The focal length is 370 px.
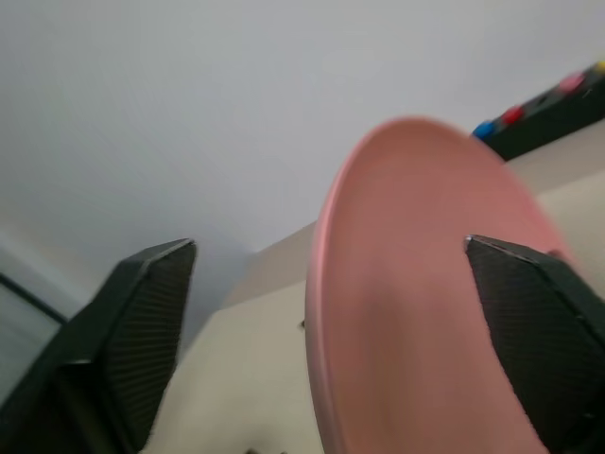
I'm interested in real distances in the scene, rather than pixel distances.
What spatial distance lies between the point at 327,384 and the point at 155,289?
4.4 cm

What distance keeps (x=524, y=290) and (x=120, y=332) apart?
77mm

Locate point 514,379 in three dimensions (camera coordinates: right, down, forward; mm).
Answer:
(47, 33, 80)

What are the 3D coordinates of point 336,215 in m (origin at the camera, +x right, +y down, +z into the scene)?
(0.011, -0.003, 0.109)

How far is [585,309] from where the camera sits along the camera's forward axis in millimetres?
64

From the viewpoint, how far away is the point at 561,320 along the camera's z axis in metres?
0.065

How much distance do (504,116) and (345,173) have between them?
1.501ft

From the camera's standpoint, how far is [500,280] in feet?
0.281

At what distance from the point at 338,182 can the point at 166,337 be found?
0.064 m

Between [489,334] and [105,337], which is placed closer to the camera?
[105,337]

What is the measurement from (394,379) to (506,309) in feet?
0.100

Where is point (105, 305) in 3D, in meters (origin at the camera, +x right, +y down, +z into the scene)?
(-0.033, 0.013, 0.063)

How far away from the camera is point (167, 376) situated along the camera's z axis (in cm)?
7.6

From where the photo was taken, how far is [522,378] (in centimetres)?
7.7

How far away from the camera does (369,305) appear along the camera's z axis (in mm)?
103

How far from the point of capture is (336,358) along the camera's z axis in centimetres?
9.1

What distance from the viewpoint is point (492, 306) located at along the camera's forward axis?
8.9cm

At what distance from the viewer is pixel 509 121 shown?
18.16 inches
